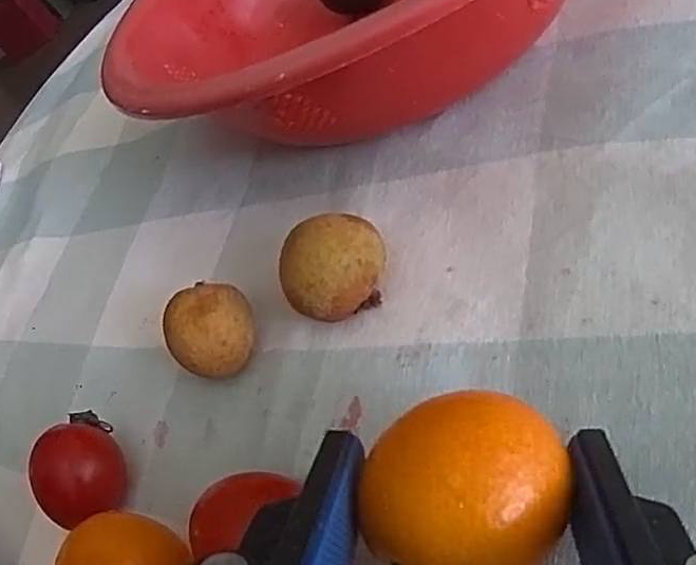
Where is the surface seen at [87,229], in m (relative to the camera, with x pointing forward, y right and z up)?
(0.277, -0.119, 0.023)

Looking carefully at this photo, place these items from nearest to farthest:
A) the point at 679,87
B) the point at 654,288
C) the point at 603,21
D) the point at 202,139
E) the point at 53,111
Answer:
the point at 654,288, the point at 679,87, the point at 603,21, the point at 202,139, the point at 53,111

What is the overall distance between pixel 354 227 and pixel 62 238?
18.4 cm

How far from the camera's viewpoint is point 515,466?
0.099m

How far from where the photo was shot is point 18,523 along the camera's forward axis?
0.204 metres

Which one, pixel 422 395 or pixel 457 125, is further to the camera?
pixel 457 125

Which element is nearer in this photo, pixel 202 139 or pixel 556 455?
pixel 556 455

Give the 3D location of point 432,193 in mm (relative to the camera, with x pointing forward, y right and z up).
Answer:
(182, 24, 25)

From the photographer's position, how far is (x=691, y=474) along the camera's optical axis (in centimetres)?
10.9

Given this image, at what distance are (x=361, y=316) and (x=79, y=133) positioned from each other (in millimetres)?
247

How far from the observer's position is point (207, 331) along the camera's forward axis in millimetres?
173

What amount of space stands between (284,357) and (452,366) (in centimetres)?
5.1

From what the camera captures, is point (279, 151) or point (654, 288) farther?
point (279, 151)

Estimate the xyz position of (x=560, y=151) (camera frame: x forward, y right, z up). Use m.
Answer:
(0.166, 0.057, 0.036)

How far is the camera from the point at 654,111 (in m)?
0.157

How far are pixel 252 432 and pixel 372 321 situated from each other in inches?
1.75

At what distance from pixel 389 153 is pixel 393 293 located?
0.170 ft

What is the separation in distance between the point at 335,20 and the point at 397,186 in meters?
0.110

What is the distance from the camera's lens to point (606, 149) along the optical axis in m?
0.158

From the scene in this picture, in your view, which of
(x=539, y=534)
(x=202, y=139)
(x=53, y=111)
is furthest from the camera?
(x=53, y=111)

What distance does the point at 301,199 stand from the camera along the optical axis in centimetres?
21.0

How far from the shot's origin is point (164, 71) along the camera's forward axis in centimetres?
22.1

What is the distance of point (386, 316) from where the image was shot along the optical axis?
16.8 cm
